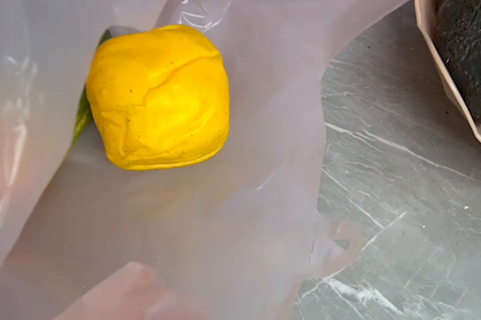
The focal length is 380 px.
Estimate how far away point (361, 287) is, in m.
0.245
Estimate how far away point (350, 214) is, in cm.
25.6
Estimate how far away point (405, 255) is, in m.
0.255
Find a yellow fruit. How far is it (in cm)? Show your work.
Position in the image: (157, 80)
Endpoints: (92, 114), (228, 84)
Size in pixels = √((228 − 92)² + (114 − 84)²) = 139 px
Real size ≈ 7.2 cm
Depth = focal length × real size / size in pixels = 380 × 7.2 / 139 = 19.7 cm
